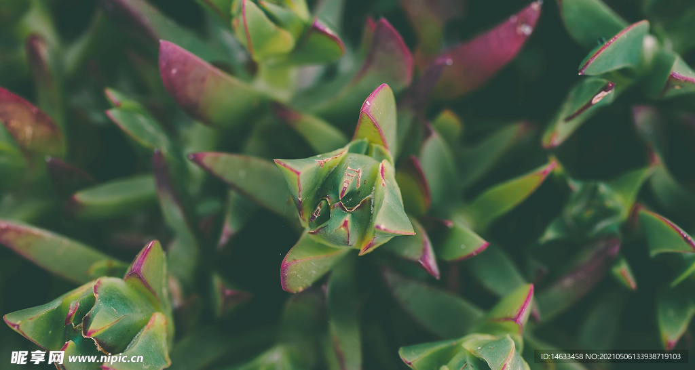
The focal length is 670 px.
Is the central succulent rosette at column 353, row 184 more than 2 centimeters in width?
yes
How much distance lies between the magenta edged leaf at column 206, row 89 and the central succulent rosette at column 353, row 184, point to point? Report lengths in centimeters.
I get 7.9 centimeters.
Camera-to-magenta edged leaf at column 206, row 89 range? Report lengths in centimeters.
The magenta edged leaf at column 206, row 89 sits about 25.3 centimeters away.
